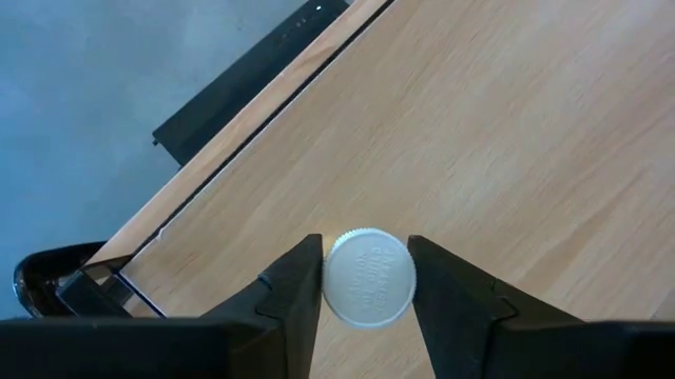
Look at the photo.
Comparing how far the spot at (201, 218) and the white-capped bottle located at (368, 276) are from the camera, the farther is the spot at (201, 218).
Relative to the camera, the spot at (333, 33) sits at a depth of 0.16 metres.
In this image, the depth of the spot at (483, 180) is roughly 0.16 metres.
